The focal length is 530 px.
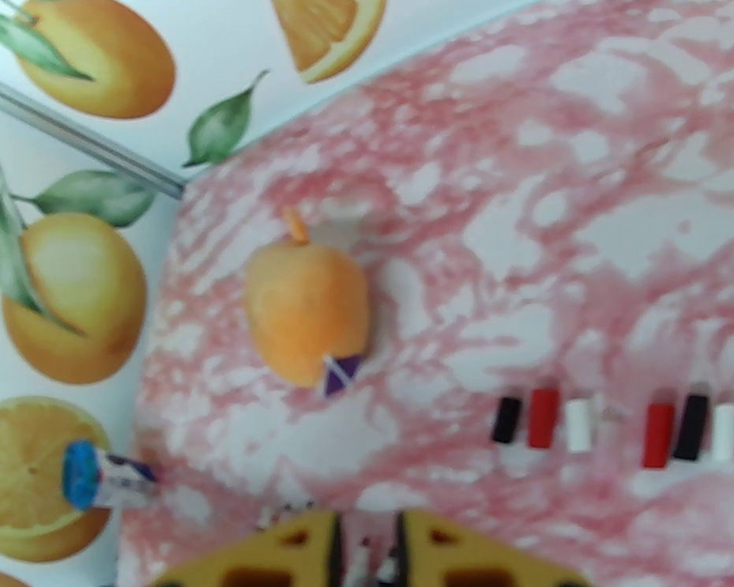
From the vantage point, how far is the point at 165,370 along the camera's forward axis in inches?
26.86

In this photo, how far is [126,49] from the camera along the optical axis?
583 mm

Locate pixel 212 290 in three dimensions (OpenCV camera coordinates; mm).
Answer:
(-198, -4, 657)

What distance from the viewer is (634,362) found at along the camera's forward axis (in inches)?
11.23

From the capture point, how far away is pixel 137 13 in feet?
1.716

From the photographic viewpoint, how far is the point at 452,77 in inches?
18.83

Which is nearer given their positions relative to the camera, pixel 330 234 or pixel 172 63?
pixel 330 234

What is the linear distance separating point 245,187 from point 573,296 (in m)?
0.489

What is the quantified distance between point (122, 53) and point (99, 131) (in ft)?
0.704

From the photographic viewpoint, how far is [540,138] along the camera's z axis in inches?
15.21

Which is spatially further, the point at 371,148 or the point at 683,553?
the point at 371,148

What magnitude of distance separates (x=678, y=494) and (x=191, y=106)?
732 millimetres

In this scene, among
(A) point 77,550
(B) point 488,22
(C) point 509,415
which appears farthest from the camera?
(A) point 77,550

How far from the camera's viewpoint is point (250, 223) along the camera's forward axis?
646 mm

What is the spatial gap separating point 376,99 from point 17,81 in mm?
579

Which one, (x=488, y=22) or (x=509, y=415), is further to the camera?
(x=488, y=22)

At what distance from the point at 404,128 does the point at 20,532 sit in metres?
0.790

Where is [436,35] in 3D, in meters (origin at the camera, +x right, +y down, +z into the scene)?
(0.075, -0.277, 0.517)

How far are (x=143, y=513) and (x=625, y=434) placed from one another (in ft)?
1.991

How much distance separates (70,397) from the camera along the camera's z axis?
2.364 ft

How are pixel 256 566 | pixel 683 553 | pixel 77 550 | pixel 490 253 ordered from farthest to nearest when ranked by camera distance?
pixel 77 550 → pixel 490 253 → pixel 683 553 → pixel 256 566

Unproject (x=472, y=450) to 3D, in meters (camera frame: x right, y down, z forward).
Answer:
(0.071, 0.107, 0.343)

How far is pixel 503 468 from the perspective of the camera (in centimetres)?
32.3
